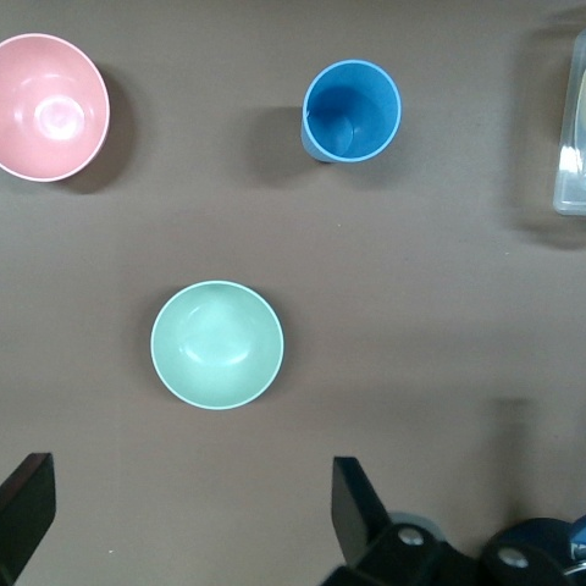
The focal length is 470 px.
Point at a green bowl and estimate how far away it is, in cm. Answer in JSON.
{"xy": [216, 341], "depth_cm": 53.6}
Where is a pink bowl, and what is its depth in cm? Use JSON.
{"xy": [37, 94], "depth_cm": 48.6}
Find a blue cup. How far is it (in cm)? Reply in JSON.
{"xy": [352, 110], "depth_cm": 47.9}
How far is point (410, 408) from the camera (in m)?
0.549
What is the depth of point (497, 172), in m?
0.509
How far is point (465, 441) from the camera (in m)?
0.554
